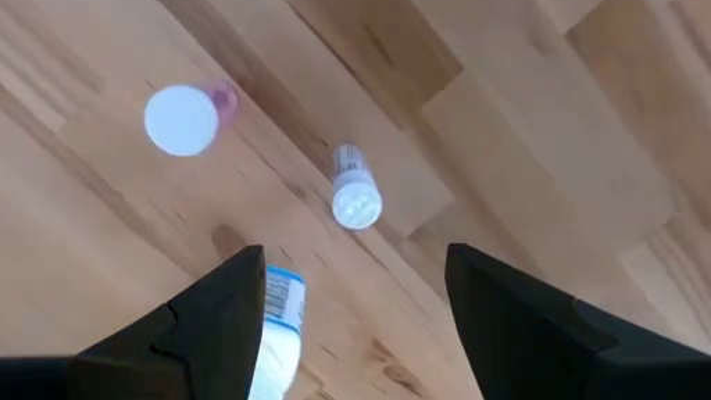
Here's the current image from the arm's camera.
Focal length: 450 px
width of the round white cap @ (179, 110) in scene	26 millimetres
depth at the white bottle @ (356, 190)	162 millimetres
